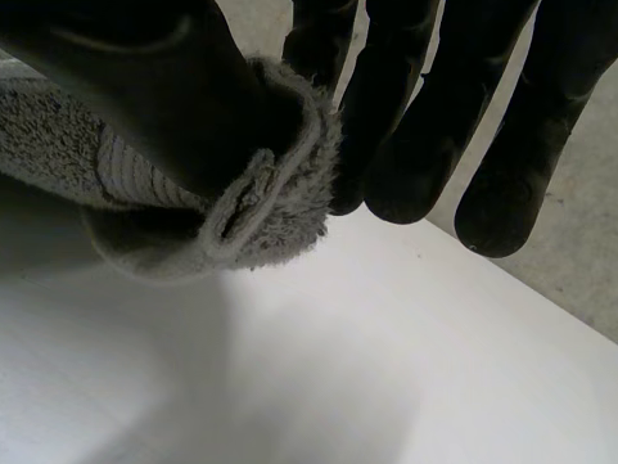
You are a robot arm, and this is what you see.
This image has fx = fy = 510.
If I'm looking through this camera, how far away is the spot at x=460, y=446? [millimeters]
Approx. 260 mm
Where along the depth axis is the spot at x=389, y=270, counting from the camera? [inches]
Approx. 16.9 in
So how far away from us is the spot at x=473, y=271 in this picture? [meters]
Approx. 0.561 m
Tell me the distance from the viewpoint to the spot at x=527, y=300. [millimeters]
Approx. 574 mm
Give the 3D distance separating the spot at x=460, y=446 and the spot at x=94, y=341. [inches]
Approx. 7.4 in
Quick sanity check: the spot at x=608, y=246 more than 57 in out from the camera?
No
